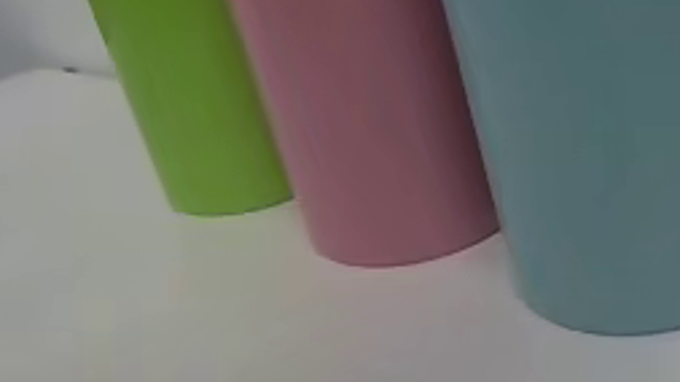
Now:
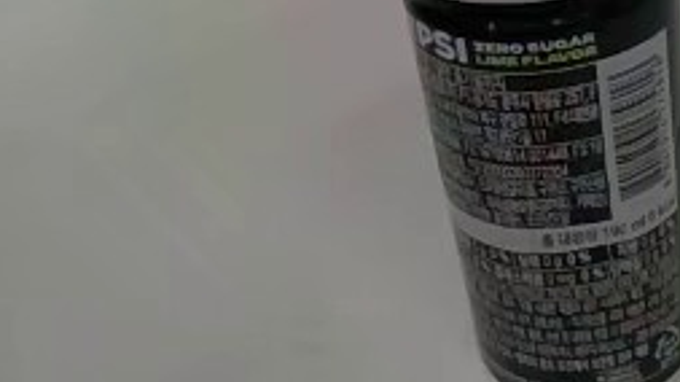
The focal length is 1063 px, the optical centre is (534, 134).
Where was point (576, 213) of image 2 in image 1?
out of view
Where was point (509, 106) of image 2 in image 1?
out of view
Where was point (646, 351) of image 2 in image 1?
out of view
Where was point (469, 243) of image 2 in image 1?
out of view
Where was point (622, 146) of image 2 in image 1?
out of view
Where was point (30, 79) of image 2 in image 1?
out of view
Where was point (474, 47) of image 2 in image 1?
out of view
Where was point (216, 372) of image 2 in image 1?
out of view
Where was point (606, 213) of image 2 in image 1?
out of view
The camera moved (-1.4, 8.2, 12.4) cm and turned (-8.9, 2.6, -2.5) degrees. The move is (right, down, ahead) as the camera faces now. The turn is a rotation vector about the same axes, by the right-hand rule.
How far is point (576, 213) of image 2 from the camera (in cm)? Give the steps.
In image 1: out of view, so can't triangulate
Depth ≈ 20.2 cm
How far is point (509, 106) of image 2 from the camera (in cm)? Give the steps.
In image 1: out of view, so can't triangulate
Depth ≈ 18.9 cm
